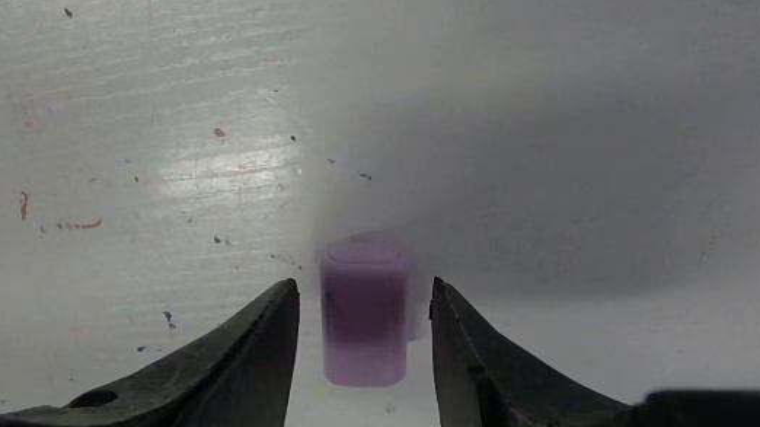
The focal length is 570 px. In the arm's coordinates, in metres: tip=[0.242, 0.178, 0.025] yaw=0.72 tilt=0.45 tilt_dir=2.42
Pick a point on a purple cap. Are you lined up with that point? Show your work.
Purple cap: at (363, 273)
Going straight down, the gripper lands at: (365, 284)
Error right in the picture ≈ -0.001 m
Error up in the picture ≈ 0.003 m
Picture right, in the arm's axes = (cos(yaw), sin(yaw)) = (cos(0.72), sin(0.72)) = (0.752, 0.659)
Picture up, in the arm's axes = (-sin(yaw), cos(yaw)) = (-0.659, 0.752)
Move = error right · picture right + error up · picture up = -0.001 · (0.752, 0.659) + 0.003 · (-0.659, 0.752) = (-0.003, 0.002) m
Goal = tip + move = (0.242, 0.178) + (-0.003, 0.002) = (0.239, 0.180) m
Distance to move = √((-0.003)² + 0.002²) = 0.004 m
Lined up (within 0.02 m)? 0.004 < 0.02, so yes
